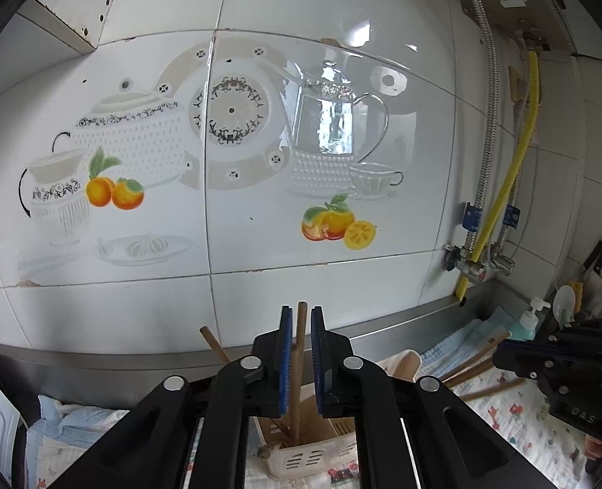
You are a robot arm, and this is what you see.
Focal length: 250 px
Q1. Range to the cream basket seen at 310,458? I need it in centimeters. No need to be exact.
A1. 18

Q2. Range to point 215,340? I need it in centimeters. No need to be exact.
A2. 17

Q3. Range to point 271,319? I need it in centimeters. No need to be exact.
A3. 30

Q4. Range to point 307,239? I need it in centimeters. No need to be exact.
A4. 28

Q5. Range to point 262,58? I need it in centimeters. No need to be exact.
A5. 19

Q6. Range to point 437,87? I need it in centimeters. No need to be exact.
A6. 26

